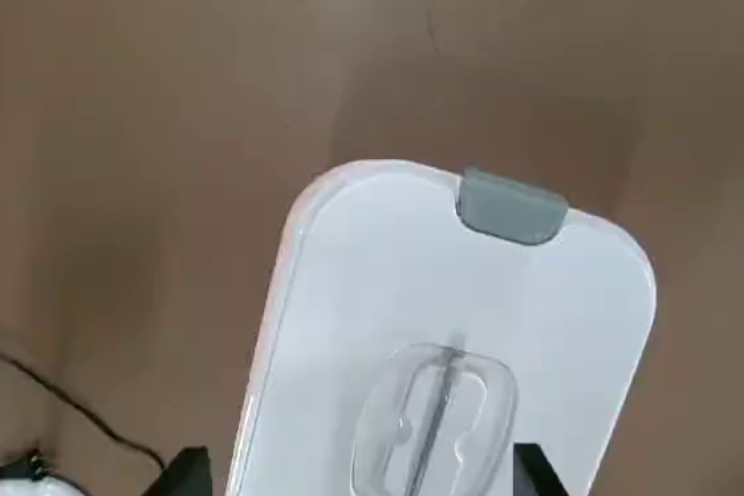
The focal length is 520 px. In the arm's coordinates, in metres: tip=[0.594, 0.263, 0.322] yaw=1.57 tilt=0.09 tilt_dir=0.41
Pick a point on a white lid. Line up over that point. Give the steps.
White lid: pixel (379, 279)
Where the gripper would land: (371, 307)
Gap right in the picture ≈ 0.005 m
Gap up in the picture ≈ 0.017 m
Picture right, in the arm's axes = (cos(yaw), sin(yaw)) = (cos(1.57), sin(1.57)) = (0.001, 1.000)
Picture up, in the arm's axes = (-sin(yaw), cos(yaw)) = (-1.000, 0.001)
Move = gap right × picture right + gap up × picture up = 0.005 × (0.001, 1.000) + 0.017 × (-1.000, 0.001) = (-0.017, 0.005) m
Goal = tip + move = (0.594, 0.263) + (-0.017, 0.005) = (0.577, 0.268) m
Length of the move = √((-0.017)² + 0.005²) = 0.018 m
Lined up before moving (within 0.02 m)? 0.018 < 0.02, so yes
